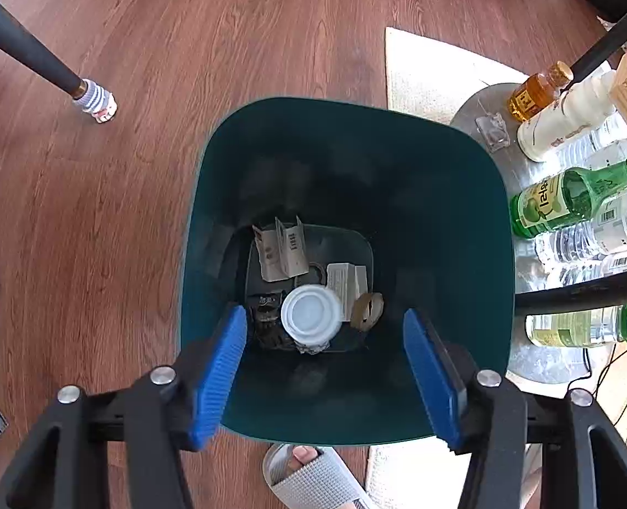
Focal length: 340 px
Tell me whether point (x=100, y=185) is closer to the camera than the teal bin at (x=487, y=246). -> No.
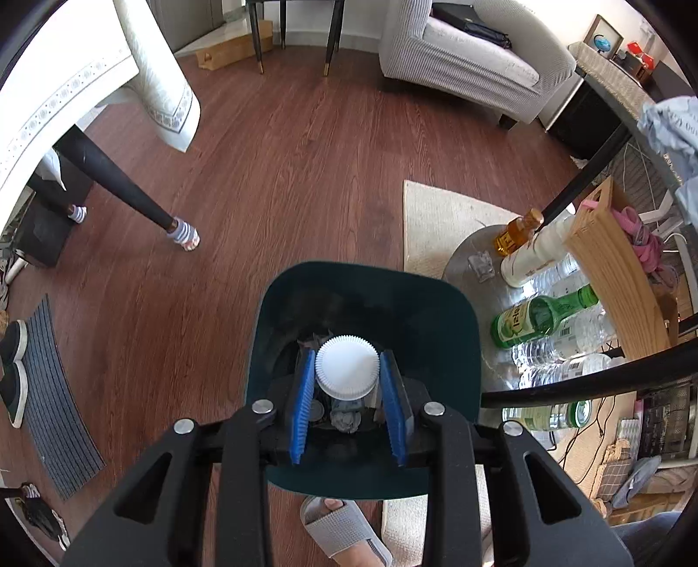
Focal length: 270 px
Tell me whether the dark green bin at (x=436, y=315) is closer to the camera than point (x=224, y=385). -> Yes.
